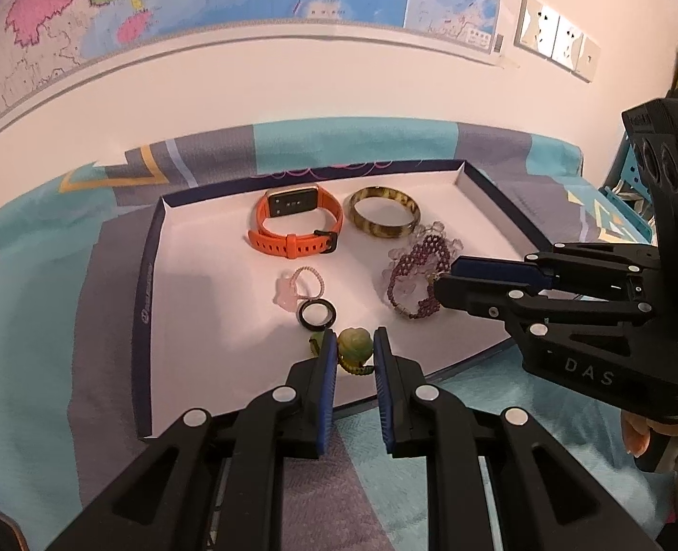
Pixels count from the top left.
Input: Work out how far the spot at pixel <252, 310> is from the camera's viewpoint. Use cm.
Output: Roughly 17.5 cm from the viewpoint.
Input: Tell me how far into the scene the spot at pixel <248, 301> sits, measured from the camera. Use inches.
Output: It's 7.1 in away.
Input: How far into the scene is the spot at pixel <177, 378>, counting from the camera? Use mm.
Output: Approximately 140 mm.
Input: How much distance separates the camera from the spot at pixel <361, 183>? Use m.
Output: Maybe 0.254 m.
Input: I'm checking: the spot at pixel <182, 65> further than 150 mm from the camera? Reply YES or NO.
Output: YES
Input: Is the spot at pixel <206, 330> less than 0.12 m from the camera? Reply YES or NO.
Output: NO
